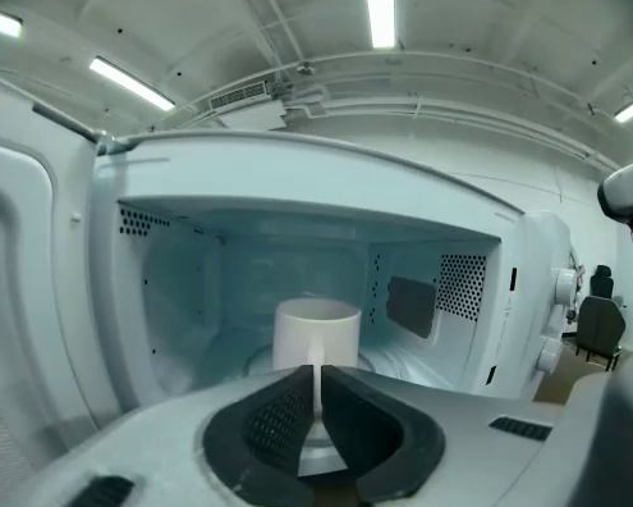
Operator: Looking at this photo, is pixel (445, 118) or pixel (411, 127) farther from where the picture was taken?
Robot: Pixel (411, 127)
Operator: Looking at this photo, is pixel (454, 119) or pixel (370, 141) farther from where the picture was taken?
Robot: Pixel (370, 141)
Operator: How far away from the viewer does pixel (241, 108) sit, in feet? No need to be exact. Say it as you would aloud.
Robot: Seven feet
